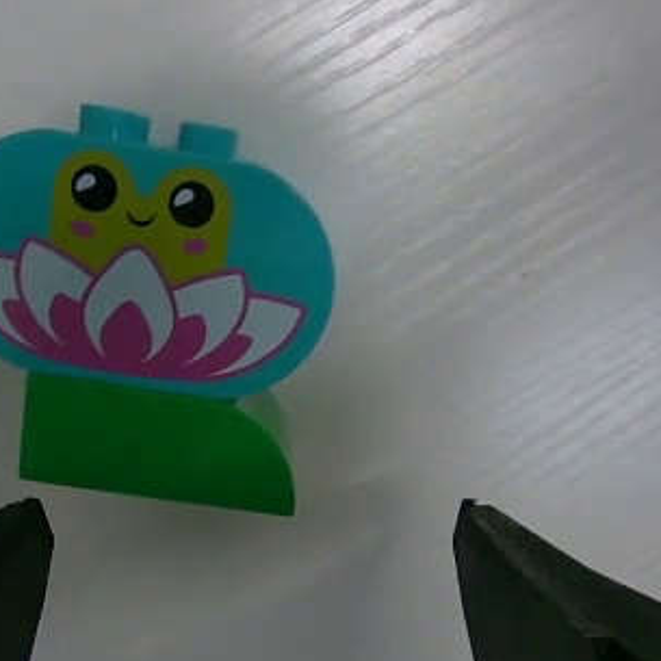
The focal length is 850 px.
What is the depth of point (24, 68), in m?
0.154
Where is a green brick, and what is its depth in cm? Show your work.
Position in the image: (161, 449)
Edges: (23, 432), (287, 455)
Span in the image = √((287 - 23)² + (455 - 432)²) = 265 px
Actual span ≈ 4.5 cm
Distance from the camera = focal length · actual span / span in the image = 850 · 4.5 / 265 = 14.4 cm
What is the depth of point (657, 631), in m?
0.086
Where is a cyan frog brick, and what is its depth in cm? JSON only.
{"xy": [135, 295], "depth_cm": 13.6}
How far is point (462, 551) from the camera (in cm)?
14.1
